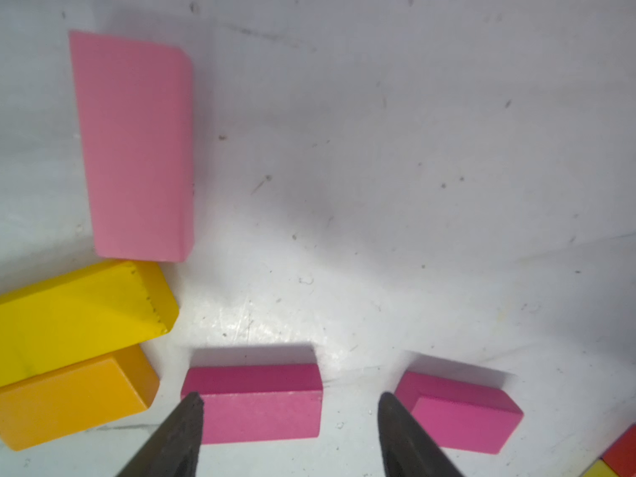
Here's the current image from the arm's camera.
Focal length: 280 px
<question>What forward distance along the tool axis separates the fingertips from the yellow block near (105, 307)? No need to be exact. Reply in plain English.</question>
<answer>2 centimetres ahead.</answer>
<question>How much approach distance remains between the fingertips and the magenta block near (469, 417)? No need to be exact. Reply in plain English.</question>
<answer>Around 2 centimetres to go.</answer>
<question>How far to the left or right of where the gripper is pointing is the yellow block near (105, 307)? No need to be exact. Reply in plain English.</question>
<answer>Best guess: 7 centimetres left.</answer>
<question>Is the gap between the fingertips and the pink block near (130, 76) smaller than 20 centimetres? Reply YES or NO.</question>
<answer>YES</answer>
<question>How far left or right of the fingertips is the orange block near (44, 408)? No need to be exact. Reply in plain English.</question>
<answer>10 centimetres left or so.</answer>
